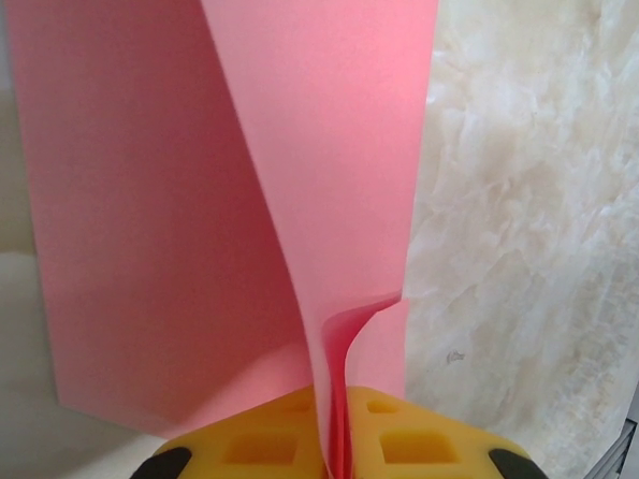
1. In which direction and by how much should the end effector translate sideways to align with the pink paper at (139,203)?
Approximately 0.036 meters left.
